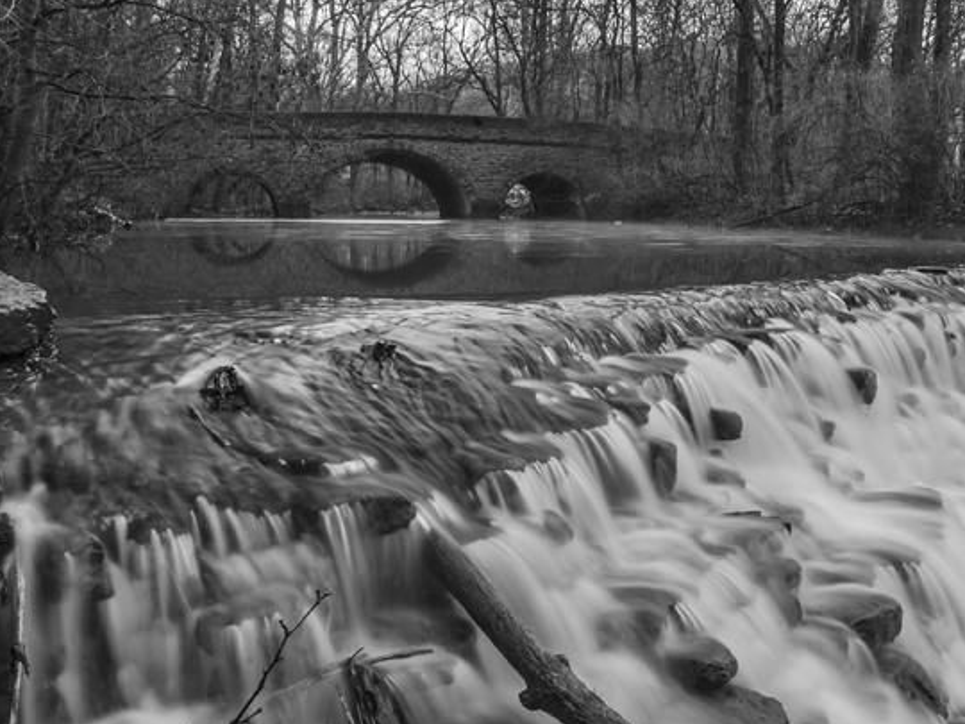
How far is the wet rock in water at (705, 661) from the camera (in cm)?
365.0
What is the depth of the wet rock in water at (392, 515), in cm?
375.0
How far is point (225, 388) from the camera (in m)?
4.453
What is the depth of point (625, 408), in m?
5.363
